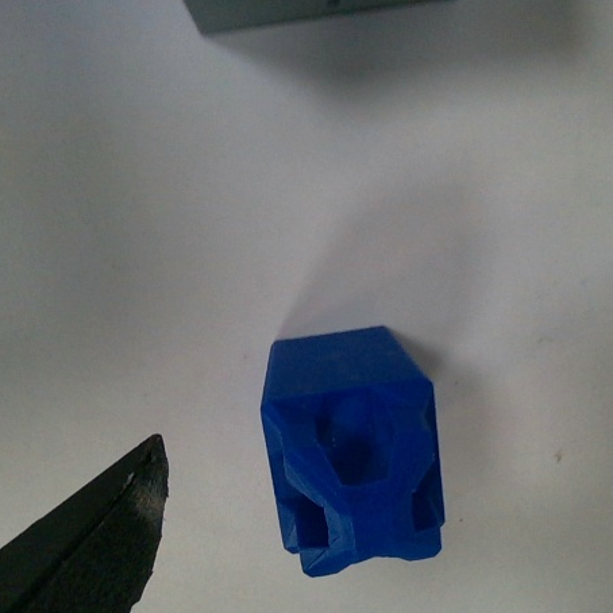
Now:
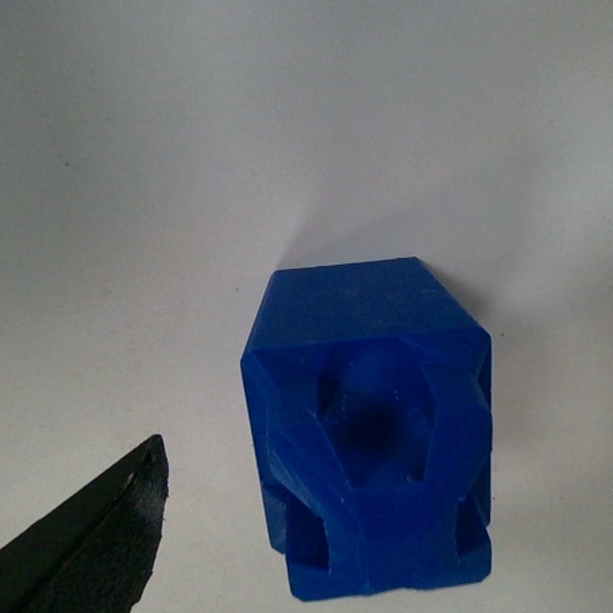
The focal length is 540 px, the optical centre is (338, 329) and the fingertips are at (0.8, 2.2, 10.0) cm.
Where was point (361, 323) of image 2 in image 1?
[343, 377]
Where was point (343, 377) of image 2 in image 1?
[332, 417]
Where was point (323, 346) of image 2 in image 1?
[317, 395]
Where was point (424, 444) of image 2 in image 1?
[388, 455]
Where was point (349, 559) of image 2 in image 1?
[342, 535]
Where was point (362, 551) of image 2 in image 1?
[350, 528]
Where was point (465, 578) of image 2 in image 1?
[423, 550]
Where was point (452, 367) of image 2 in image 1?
[407, 406]
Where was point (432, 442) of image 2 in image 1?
[392, 454]
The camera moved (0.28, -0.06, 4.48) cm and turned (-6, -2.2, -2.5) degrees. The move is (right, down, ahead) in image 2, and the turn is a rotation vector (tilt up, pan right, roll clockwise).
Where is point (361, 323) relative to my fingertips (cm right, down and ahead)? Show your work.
Same point in image 1: (343, 377)
Lens distortion: small
Without the rotation = (343, 377) rotated by (6, 2.2, 2.5) degrees = (363, 321)
Parallax in x = 363 - 361 = 2 px, too small to triangulate
Depth by eye ≈ 10.6 cm
Right of the camera = (x - centre x) * depth / focal length = (361 - 338) * 10.6 / 540 = 0.5 cm
Down from the camera = (y - centre y) * depth / focal length = (323 - 329) * 10.6 / 540 = -0.1 cm
From the fingertips = (right, down, depth) - fingertips = (0.5, -0.1, 10.6) - (0.8, 2.2, 10.0) = (-0.3, -2.3, 0.6) cm
Between the fingers? no
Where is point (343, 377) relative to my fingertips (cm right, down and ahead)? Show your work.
Same point in image 1: (332, 417)
Lens distortion: small
Without the rotation = (332, 417) rotated by (6, 2.2, 2.5) degrees = (350, 360)
Parallax in y = 360 - 377 = -17 px
Pixels from centre = 360 - 329 = 31 px
Depth = (focal length * move down - pixels from centre * move ahead) / parallax = (540 * (-0.06) - 31 * 4.48) / (-17) = (-32.4 - 138.88) / (-17) = -171.28 / (-17) = 10.1 cm
Right of the camera = (x - centre x) * depth / focal length = (343 - 338) * 10.1 / 540 = 0.1 cm
Down from the camera = (y - centre y) * depth / focal length = (377 - 329) * 10.1 / 540 = 0.9 cm
From the fingertips = (right, down, depth) - fingertips = (0.1, 0.9, 10.1) - (0.8, 2.2, 10.0) = (-0.7, -1.3, 0.1) cm
Between the fingers? maybe
